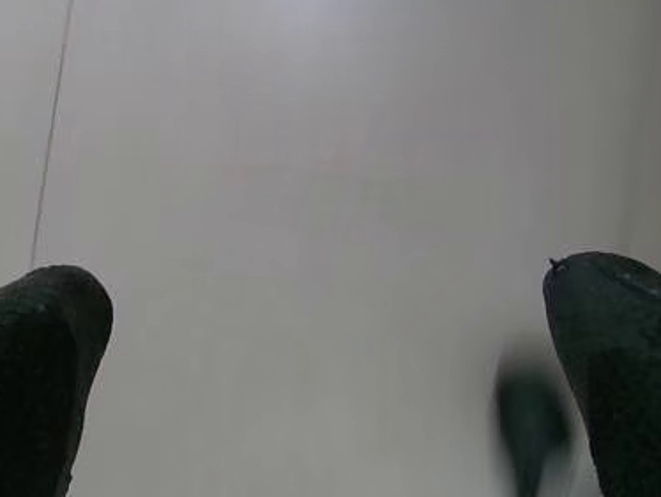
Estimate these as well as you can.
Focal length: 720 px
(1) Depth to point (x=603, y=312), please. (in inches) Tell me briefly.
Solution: Point (x=603, y=312) sits 3.4 inches from the camera.
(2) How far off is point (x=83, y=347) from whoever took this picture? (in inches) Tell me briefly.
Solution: In camera coordinates, point (x=83, y=347) has a depth of 3.5 inches.
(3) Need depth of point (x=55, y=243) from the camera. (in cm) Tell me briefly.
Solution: From the lens, point (x=55, y=243) is about 78.5 centimetres away.
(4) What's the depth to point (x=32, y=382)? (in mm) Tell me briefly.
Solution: The z-distance from the camera to point (x=32, y=382) is 74 millimetres.
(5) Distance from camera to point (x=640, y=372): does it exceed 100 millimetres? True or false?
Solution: False.
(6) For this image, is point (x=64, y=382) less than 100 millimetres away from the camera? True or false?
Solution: True.
